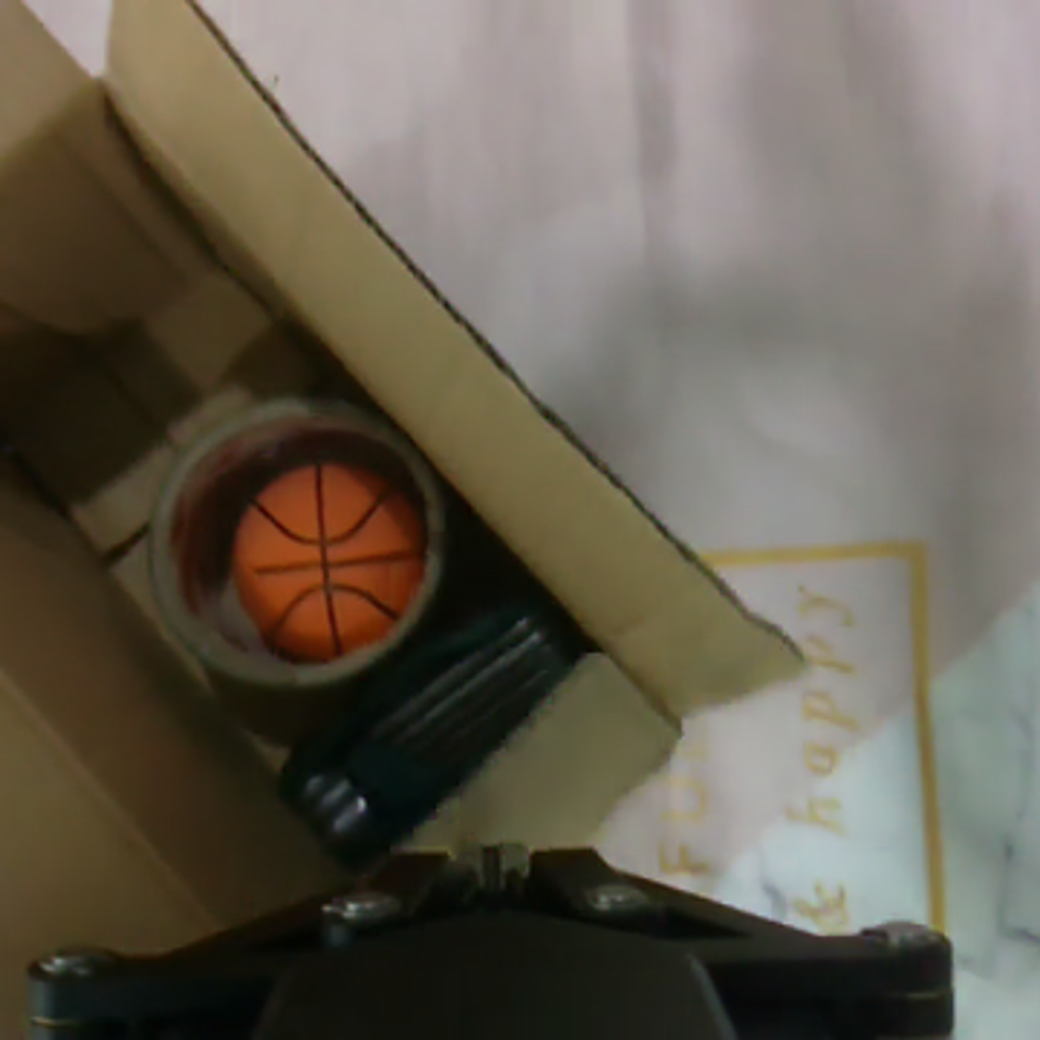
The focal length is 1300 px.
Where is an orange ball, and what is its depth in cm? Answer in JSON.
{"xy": [327, 564], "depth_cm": 37.3}
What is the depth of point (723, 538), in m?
0.432
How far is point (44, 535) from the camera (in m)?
0.390
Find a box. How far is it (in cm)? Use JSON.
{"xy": [15, 258], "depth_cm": 33.7}
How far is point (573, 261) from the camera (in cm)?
44.0
